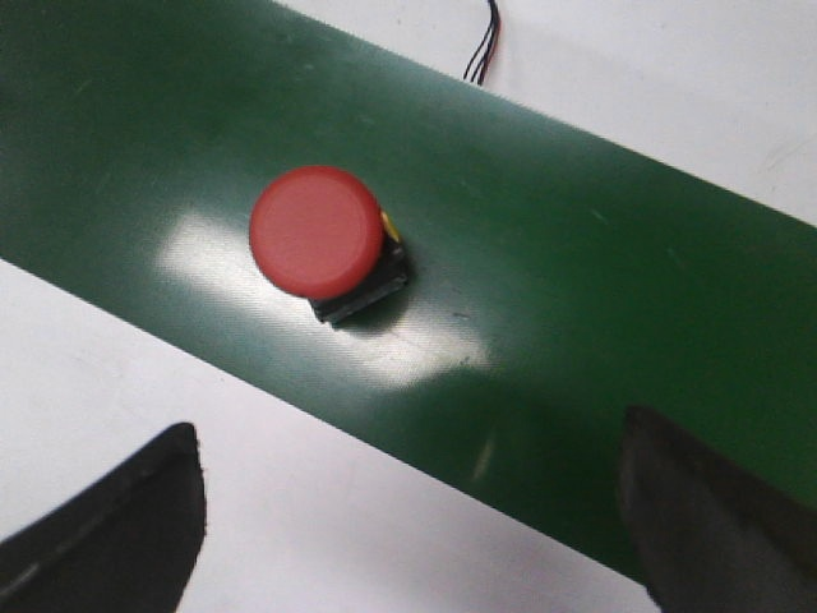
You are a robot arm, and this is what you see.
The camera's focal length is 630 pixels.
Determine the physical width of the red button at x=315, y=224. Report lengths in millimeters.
~37 millimeters
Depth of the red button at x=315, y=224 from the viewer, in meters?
~0.172 meters
